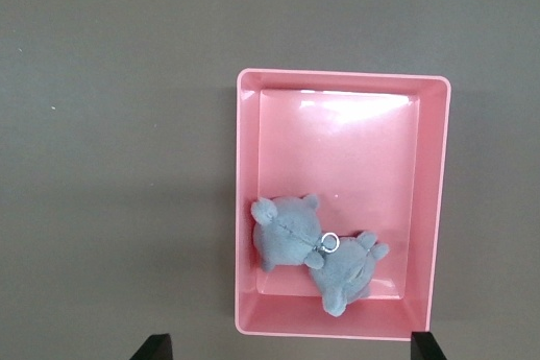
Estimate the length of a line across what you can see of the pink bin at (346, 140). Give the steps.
Real size ≈ 32.1 cm
Opposite edges: (333, 337), (344, 72)
Size in pixels = √((344 − 333)² + (337 − 72)²) = 265 px
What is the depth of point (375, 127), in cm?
55.6
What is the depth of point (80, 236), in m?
0.586
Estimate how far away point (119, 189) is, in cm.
57.4
